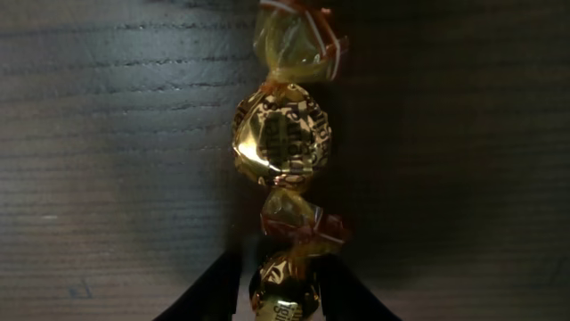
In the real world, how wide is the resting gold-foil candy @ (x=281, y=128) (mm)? About 22mm across.
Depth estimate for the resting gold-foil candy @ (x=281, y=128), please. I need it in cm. It's 6.3cm away.
